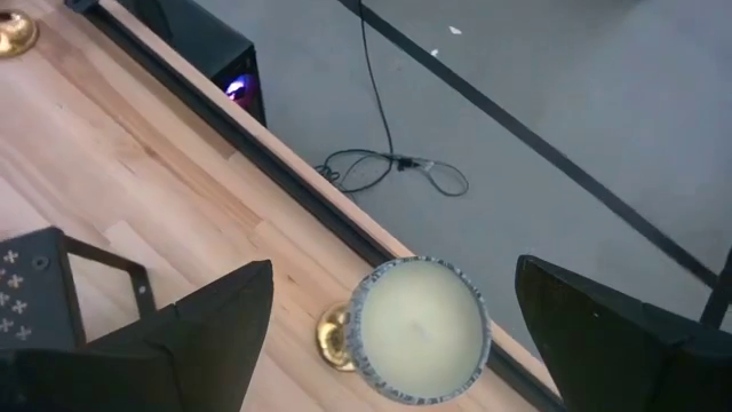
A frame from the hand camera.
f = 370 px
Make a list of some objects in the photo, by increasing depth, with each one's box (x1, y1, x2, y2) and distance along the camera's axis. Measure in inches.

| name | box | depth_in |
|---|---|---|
| white candle | [360, 260, 490, 398] | 6.1 |
| brass candle holder | [316, 256, 492, 405] | 13.8 |
| black metal bracket | [63, 235, 157, 318] | 13.9 |
| black computer tower | [118, 0, 266, 126] | 34.5 |

